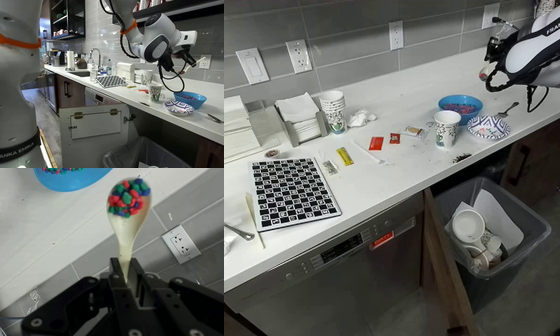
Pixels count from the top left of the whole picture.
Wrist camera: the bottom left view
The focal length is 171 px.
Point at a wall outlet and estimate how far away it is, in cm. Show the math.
Location: (181, 244)
Opposite edges: (170, 229), (190, 259)
Span in pixels = sqrt((190 - 170)**2 + (259 - 229)**2) = 36 px
Real span ~ 11.3 cm
Distance from the camera = focal length * real span / span in pixels = 171 * 11.3 / 36 = 53.7 cm
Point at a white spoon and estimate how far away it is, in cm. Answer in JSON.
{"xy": [126, 231], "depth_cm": 15.0}
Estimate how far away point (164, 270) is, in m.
0.580
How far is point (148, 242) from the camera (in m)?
0.598
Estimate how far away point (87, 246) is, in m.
0.704
